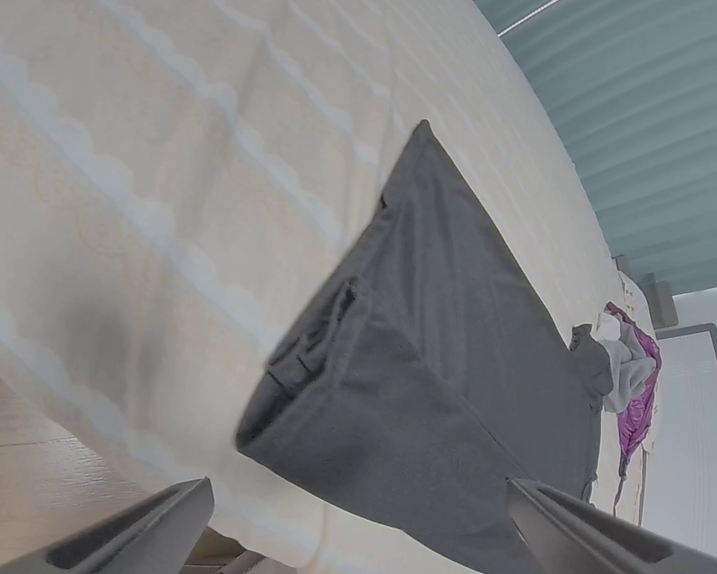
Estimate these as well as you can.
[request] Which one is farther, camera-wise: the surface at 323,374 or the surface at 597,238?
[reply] The surface at 597,238, I'd say.
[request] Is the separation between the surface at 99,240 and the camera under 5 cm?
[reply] No
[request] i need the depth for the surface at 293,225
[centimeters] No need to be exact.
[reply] Looks like 18 cm.
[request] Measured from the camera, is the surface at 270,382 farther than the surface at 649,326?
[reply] No
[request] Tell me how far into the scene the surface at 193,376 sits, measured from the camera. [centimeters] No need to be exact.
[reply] Its depth is about 12 cm.
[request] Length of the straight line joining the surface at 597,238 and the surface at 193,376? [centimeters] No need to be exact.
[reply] roughly 136 cm
